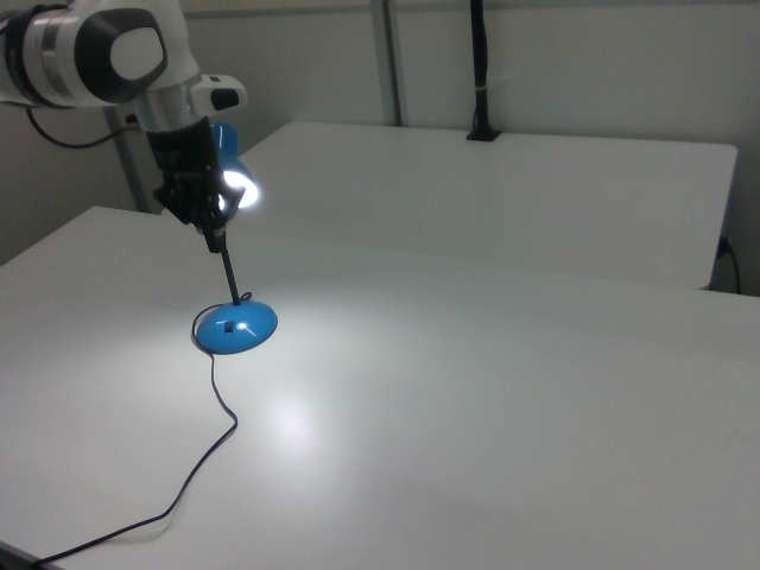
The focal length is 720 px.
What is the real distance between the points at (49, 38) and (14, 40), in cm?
5.0
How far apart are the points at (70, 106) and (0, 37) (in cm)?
9.2
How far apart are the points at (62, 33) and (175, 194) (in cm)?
26.6
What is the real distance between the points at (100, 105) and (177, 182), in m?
0.179
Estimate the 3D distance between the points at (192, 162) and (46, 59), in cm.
19.6
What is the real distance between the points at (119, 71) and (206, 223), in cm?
25.1
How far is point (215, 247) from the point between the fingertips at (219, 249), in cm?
1.6
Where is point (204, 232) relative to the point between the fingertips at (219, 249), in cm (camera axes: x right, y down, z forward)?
-1.3, -2.2, -2.4
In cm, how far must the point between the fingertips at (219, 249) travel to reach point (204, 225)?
4.3
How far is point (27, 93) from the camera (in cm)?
74.9
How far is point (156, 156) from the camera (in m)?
0.863
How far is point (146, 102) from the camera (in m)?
0.809
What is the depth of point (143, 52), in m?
0.736
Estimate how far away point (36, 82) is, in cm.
73.0
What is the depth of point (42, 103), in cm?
76.5
